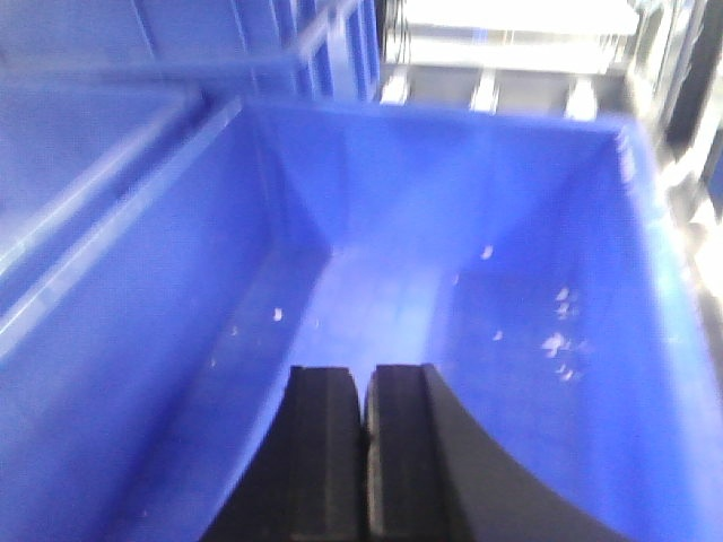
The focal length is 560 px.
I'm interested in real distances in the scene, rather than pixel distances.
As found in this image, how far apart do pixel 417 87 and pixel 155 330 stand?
661mm

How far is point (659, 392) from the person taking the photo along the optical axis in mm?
274

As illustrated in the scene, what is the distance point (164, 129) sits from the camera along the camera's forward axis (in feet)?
1.542

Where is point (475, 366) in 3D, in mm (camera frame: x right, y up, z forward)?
(93, -96, 466)

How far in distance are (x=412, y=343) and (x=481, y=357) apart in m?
0.059

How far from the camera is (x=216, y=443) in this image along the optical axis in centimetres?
41.7

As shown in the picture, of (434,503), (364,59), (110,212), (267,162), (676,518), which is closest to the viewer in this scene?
(434,503)

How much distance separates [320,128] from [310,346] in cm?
19.3

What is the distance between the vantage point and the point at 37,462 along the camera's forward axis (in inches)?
12.03

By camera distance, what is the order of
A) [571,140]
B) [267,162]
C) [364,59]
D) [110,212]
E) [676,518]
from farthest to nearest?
1. [364,59]
2. [267,162]
3. [571,140]
4. [110,212]
5. [676,518]

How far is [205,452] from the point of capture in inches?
16.21

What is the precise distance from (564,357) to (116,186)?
14.85 inches

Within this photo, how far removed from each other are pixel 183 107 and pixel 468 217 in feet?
0.897

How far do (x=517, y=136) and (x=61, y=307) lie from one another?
352mm

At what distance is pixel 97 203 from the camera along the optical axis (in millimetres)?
396

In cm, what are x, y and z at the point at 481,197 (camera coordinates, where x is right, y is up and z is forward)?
(10.7, 4.8, 50.3)

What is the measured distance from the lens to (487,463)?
8.1cm

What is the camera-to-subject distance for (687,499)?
225 millimetres

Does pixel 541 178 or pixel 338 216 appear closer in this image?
pixel 541 178

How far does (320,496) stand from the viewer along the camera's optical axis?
7.6 centimetres

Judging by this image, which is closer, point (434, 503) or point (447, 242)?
point (434, 503)

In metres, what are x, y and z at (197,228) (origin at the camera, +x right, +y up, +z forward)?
(-0.129, 0.017, 0.440)

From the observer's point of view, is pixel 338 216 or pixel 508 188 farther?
pixel 338 216
